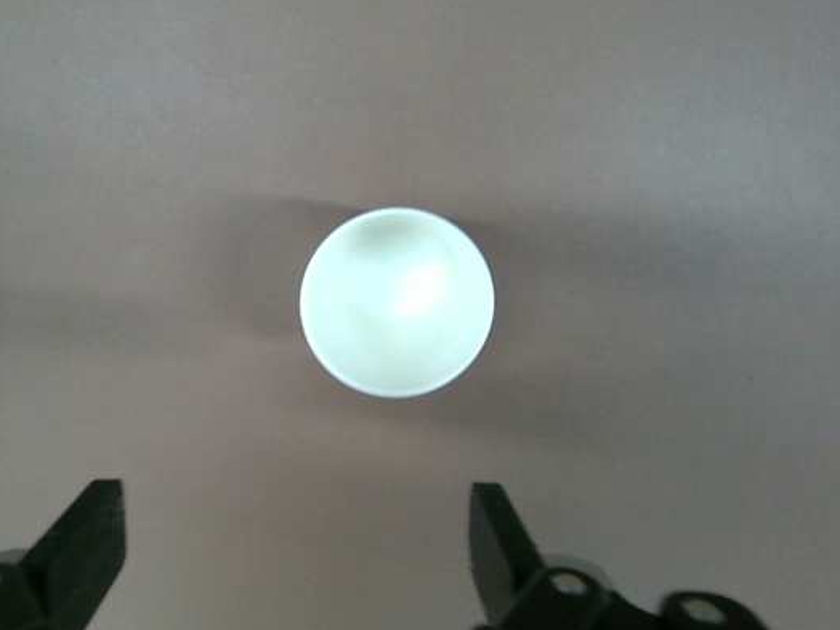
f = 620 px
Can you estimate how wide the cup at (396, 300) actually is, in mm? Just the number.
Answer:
78
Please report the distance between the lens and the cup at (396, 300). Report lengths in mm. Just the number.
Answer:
306
